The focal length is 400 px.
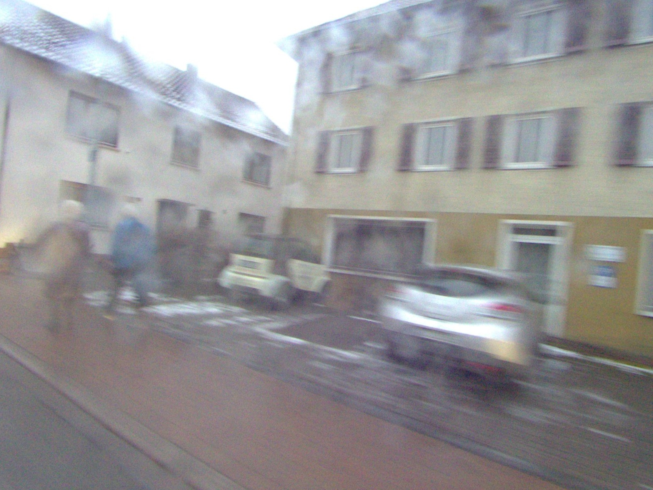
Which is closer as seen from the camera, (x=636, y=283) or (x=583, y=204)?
(x=636, y=283)

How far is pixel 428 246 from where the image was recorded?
10.3 meters

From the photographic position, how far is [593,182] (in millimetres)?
8288

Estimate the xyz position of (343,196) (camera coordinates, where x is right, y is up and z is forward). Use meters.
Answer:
(0.50, 1.35, 11.72)

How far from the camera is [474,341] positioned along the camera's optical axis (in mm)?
4361

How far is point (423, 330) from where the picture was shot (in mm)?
4669

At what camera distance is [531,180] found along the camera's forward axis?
8.95 m

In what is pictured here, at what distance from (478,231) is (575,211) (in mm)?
1993

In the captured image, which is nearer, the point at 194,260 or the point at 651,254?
the point at 651,254

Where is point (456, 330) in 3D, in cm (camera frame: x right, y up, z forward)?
(145, -91, 446)

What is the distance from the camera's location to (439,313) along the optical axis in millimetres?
4609

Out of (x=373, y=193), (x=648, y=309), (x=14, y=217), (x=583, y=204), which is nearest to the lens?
(x=648, y=309)

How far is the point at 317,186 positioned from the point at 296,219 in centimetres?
121

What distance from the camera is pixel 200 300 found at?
869 centimetres

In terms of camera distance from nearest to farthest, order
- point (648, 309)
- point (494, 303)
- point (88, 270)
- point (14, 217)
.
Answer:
point (494, 303)
point (88, 270)
point (648, 309)
point (14, 217)

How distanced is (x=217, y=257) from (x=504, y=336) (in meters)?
7.46

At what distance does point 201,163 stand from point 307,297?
9244 mm

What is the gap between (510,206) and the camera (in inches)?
360

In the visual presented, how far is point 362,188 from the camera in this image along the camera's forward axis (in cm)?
1141

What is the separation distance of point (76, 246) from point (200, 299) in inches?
147

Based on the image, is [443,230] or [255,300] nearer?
[255,300]

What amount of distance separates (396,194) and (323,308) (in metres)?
3.60

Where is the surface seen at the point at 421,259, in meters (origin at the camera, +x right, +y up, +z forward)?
(2.59, -0.39, 10.90)
